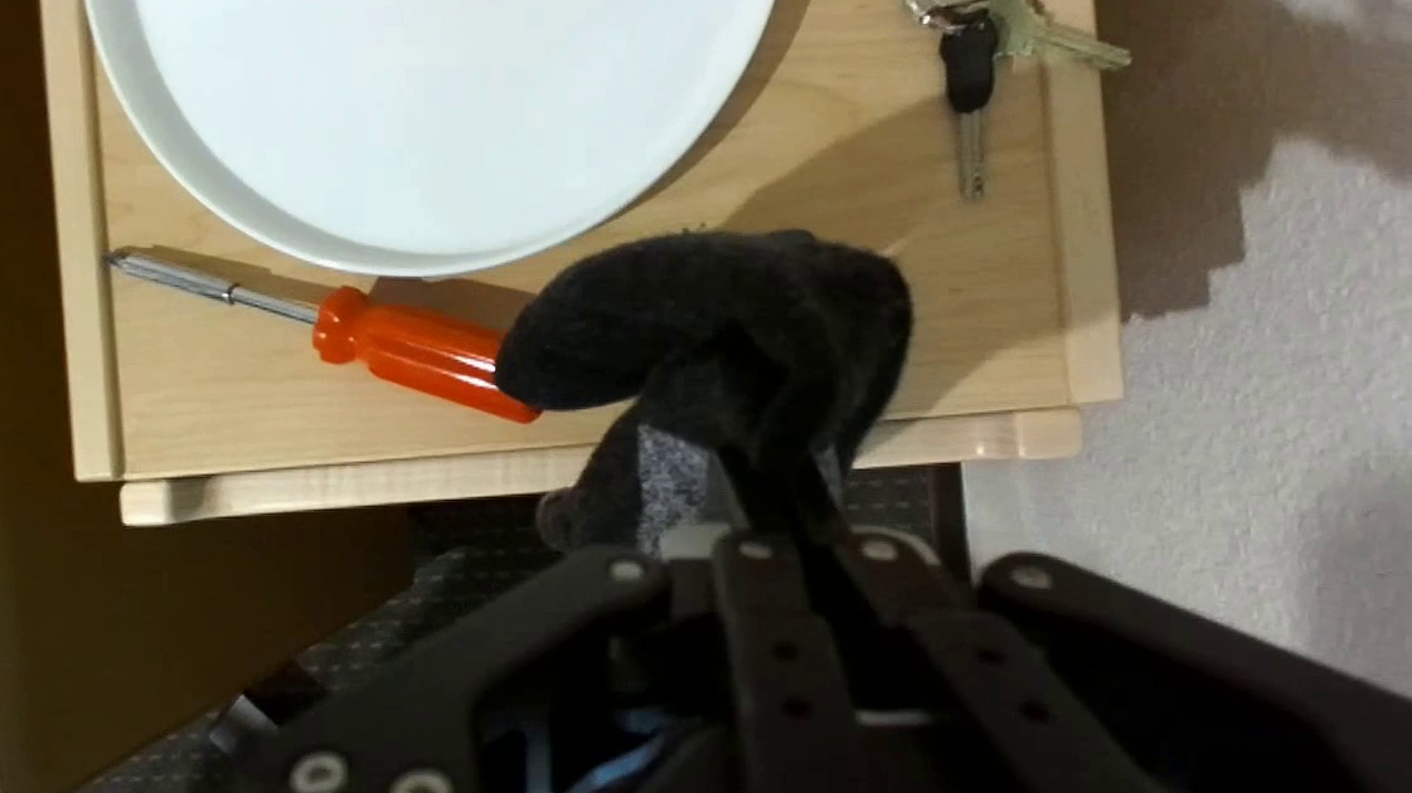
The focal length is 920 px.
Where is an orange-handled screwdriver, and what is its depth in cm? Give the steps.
Position in the image: (355, 330)
Endpoints: (317, 352), (337, 291)
Size in pixels = sqrt((337 - 317)**2 + (352 - 291)**2) = 64 px
True size ~ 2.3 cm
Distance from the camera = focal length * true size / size in pixels = 920 * 2.3 / 64 = 33.1 cm
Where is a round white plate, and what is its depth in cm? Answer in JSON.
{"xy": [430, 91], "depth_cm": 34.1}
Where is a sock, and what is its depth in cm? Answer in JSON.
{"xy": [708, 324], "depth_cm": 15.2}
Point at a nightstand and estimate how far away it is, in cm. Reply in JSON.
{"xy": [227, 416], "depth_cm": 35.6}
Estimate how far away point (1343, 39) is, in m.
0.35
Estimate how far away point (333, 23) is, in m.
0.34
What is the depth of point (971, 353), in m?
0.33
